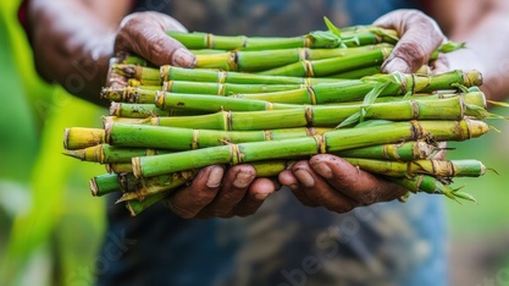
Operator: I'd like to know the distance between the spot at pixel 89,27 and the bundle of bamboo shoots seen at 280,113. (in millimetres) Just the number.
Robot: 345
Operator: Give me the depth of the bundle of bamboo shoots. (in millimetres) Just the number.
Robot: 1104
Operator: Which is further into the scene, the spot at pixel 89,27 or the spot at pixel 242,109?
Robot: spot at pixel 89,27
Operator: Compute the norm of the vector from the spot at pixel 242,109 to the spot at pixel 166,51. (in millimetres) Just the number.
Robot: 90
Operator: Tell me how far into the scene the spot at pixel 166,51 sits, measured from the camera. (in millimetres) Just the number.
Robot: 1158
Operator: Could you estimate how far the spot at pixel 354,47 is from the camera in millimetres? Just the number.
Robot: 1194
